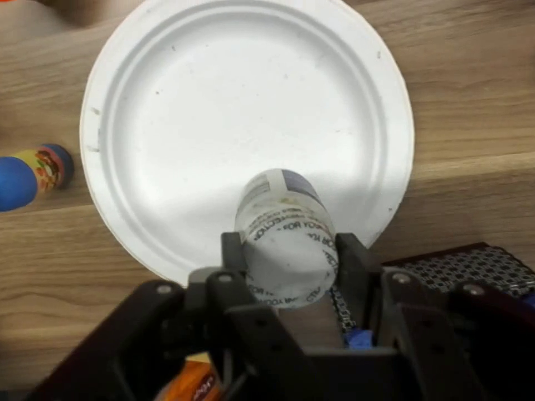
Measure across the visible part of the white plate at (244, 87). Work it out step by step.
True span ≈ 21.5 cm
Edge pixels: (81, 142), (413, 142)
Span in pixels = 413 − 81 = 332 px
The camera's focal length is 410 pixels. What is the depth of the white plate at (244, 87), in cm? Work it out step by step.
Depth = focal length × true span ÷ span in pixels = 410 × 21.5 ÷ 332 = 26.6 cm
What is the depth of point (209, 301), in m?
0.12
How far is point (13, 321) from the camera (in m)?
0.36
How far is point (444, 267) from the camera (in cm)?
26.5
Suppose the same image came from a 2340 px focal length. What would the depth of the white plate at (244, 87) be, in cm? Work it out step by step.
Depth = focal length × true span ÷ span in pixels = 2340 × 21.5 ÷ 332 = 151.5 cm
